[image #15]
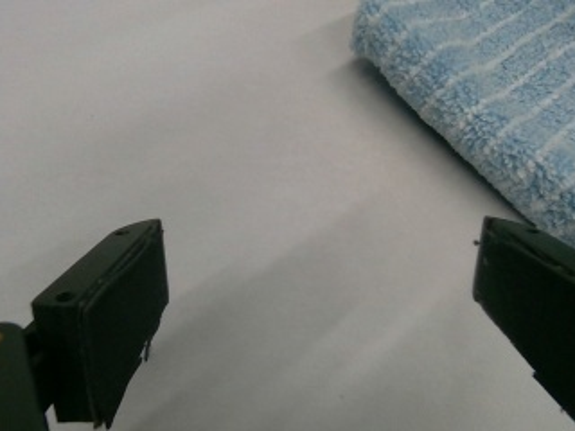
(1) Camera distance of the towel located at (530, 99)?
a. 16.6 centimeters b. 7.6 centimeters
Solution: a
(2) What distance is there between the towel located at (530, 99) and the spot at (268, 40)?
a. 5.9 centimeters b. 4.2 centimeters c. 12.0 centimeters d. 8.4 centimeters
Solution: c
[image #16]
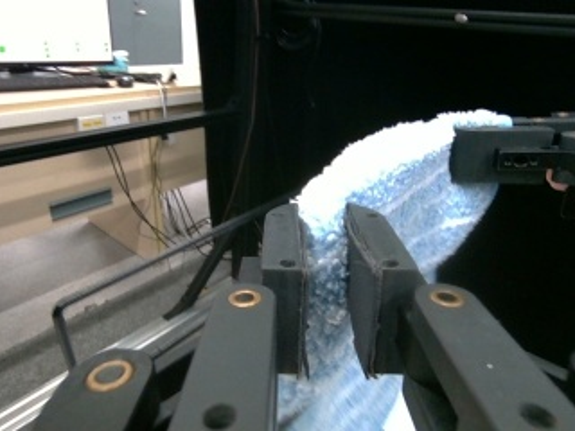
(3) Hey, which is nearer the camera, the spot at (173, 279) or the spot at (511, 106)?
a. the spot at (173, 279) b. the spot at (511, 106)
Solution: b
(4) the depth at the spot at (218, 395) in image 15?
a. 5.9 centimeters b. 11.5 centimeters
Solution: b
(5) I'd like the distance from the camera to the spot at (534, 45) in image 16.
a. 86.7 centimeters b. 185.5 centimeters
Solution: a
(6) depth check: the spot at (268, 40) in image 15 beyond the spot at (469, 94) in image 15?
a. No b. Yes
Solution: b
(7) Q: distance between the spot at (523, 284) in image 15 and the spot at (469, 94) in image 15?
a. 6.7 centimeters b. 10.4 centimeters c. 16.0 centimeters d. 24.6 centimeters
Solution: b
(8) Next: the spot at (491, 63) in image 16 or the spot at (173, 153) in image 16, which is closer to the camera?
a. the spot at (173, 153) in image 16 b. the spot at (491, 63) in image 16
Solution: b
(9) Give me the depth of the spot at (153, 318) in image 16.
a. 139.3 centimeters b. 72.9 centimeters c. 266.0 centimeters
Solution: a
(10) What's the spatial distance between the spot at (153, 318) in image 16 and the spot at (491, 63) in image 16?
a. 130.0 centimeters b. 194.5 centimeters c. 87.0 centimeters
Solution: a
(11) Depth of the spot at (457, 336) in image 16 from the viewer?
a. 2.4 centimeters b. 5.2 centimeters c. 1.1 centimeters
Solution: b
